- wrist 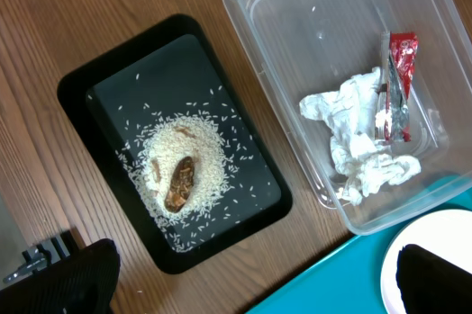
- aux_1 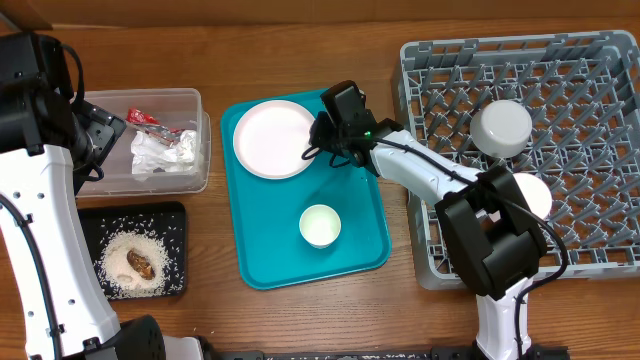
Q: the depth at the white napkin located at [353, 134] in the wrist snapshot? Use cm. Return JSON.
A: {"value_cm": 33.7}
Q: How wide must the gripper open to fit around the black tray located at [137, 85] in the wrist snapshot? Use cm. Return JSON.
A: {"value_cm": 19.3}
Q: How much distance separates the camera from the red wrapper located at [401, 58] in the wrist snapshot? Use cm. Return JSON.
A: {"value_cm": 33.5}
